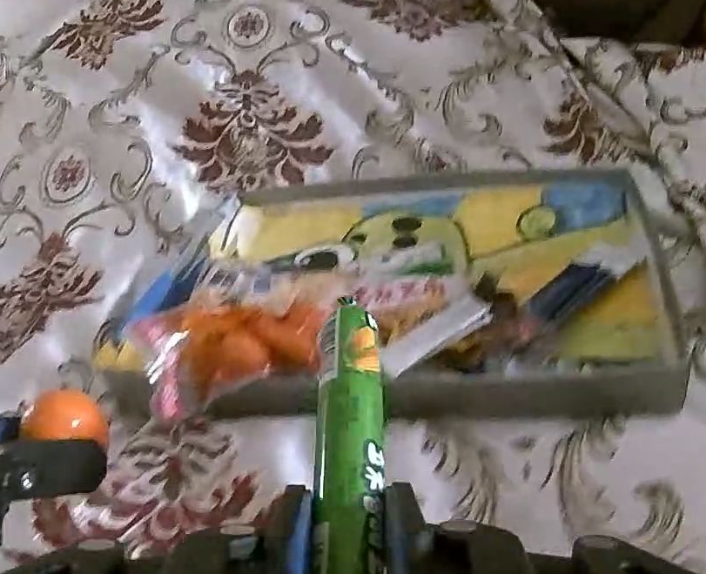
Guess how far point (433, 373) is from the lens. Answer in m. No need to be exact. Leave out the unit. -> 0.36
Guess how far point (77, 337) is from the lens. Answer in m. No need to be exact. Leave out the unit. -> 0.44
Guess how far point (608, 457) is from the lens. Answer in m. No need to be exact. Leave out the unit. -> 0.29
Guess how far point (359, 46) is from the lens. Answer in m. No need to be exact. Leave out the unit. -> 0.70
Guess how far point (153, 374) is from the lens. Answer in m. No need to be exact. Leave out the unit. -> 0.33
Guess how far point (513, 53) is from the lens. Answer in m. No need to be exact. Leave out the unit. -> 0.73
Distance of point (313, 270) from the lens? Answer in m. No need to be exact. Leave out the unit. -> 0.51
